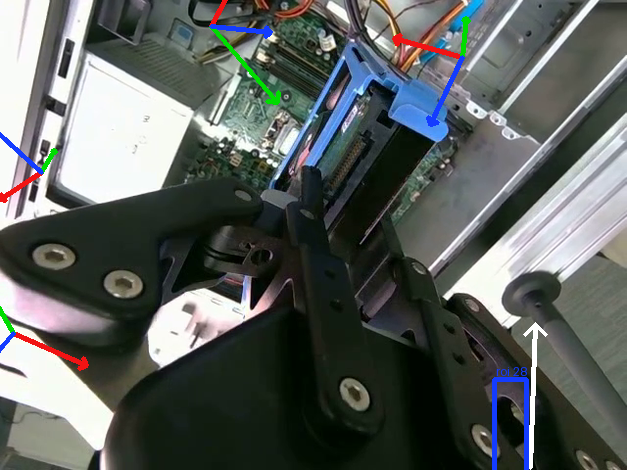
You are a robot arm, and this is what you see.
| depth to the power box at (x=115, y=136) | 29.4 cm |
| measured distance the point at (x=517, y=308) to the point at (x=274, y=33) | 49.5 cm |
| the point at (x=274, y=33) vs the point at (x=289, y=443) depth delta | 31.9 cm |
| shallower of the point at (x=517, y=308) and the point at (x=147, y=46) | the point at (x=147, y=46) |
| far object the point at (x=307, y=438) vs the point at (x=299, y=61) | the point at (x=299, y=61) |
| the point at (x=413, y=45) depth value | 33.8 cm |
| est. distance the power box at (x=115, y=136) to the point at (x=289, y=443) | 29.6 cm |
